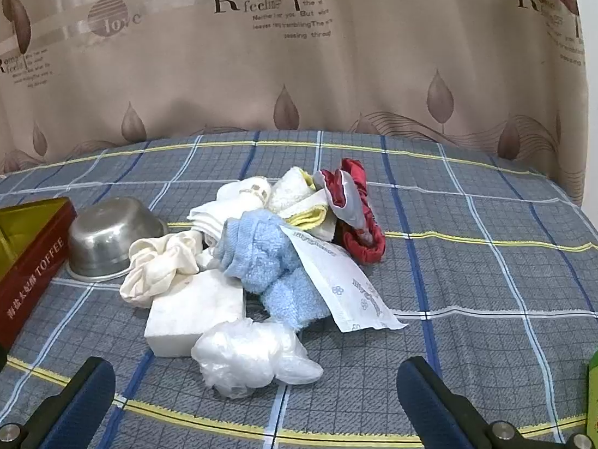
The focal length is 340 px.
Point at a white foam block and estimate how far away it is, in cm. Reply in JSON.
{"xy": [199, 315], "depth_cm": 23.3}
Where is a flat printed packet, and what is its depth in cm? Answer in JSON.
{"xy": [343, 287], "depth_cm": 21.2}
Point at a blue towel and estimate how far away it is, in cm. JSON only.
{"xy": [267, 263], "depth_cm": 24.2}
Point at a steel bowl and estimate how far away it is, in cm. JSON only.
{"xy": [109, 244], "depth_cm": 31.5}
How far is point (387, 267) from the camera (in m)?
0.29
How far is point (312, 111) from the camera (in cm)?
51.1
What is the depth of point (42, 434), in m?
0.06
